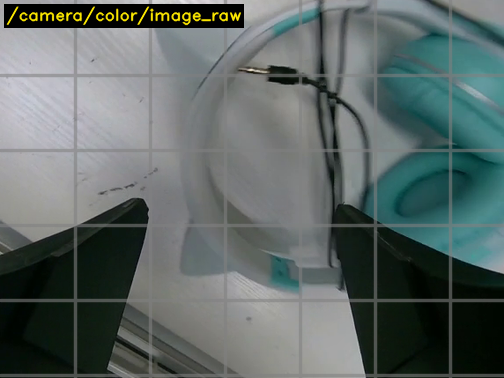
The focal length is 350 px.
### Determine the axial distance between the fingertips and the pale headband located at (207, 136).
68 millimetres

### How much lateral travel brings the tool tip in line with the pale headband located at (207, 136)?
Left 22 millimetres

